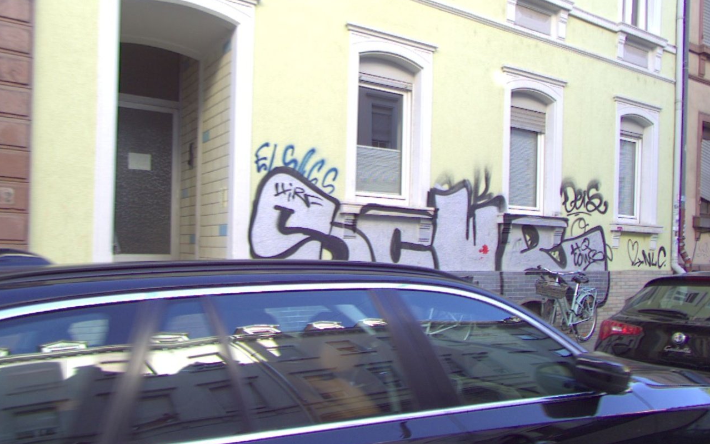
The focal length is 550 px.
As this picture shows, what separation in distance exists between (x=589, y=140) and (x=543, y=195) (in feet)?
4.59

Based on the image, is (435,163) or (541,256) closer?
(435,163)

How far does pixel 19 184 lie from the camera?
15.1 feet

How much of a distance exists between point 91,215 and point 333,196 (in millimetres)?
2676

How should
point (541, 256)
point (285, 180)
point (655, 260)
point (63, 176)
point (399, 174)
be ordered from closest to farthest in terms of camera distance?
point (63, 176) → point (285, 180) → point (399, 174) → point (541, 256) → point (655, 260)

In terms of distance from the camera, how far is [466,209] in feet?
25.9

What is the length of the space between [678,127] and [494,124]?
485 centimetres

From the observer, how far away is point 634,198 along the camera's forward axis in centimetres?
1051

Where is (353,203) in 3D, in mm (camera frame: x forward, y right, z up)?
(6542, -29, 211)

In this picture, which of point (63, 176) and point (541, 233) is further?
point (541, 233)

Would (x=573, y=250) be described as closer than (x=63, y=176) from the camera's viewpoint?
No

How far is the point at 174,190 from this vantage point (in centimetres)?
753

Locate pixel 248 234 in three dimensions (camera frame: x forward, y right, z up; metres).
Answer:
(5.87, -1.16, -0.14)

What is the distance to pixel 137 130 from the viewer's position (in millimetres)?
7304

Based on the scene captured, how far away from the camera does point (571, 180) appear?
9166 mm

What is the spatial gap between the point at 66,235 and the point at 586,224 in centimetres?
794

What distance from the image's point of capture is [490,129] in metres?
8.08

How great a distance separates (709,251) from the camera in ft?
38.7

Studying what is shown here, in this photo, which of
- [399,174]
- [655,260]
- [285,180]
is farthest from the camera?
[655,260]

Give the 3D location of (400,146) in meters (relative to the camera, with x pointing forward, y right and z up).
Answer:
(7.39, 0.59, 0.96)

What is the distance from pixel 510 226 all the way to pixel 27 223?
6319 millimetres

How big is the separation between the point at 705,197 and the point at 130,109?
453 inches

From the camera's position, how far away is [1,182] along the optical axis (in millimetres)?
4435
